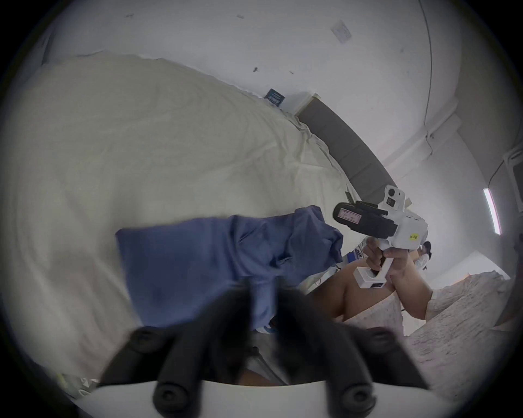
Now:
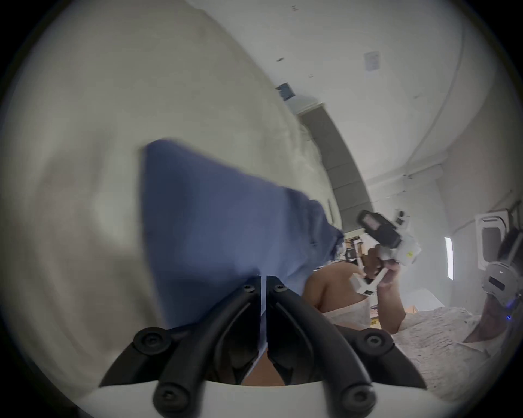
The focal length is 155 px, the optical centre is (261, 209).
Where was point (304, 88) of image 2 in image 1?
[291, 86]
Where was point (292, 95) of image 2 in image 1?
[282, 98]
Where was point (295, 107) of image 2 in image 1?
[292, 108]
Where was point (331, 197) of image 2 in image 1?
[350, 188]
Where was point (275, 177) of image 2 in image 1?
[245, 202]
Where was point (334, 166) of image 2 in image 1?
[345, 154]
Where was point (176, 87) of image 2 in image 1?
[135, 173]
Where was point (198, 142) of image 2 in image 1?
[156, 209]
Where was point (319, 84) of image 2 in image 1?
[303, 77]
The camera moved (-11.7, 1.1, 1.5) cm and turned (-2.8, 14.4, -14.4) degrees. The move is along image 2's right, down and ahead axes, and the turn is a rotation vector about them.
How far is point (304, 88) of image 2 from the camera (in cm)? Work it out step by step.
In image 1: (291, 86)
Lens distortion: too large to triangulate
Depth ≈ 103.2 cm
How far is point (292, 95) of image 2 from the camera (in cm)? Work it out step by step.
In image 1: (282, 98)
Lens distortion: too large to triangulate
Depth ≈ 109.8 cm
